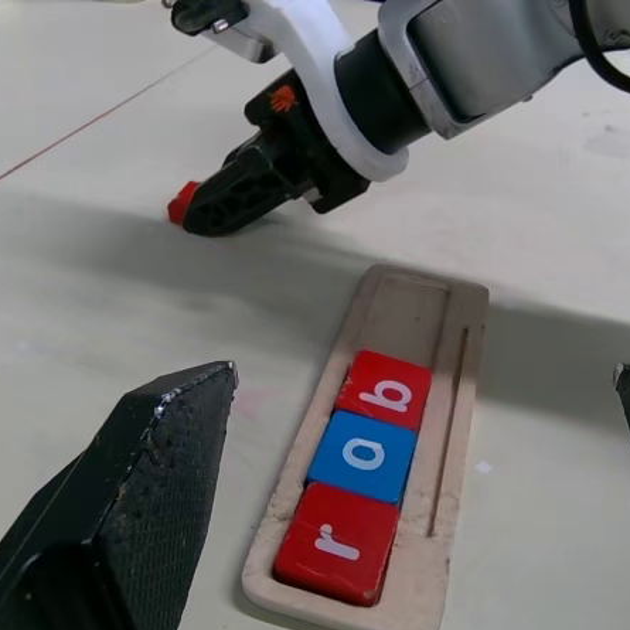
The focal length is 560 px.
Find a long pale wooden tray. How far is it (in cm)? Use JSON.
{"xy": [424, 319], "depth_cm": 25.8}
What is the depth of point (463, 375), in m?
0.23
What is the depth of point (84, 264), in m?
0.27
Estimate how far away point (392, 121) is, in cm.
23.5
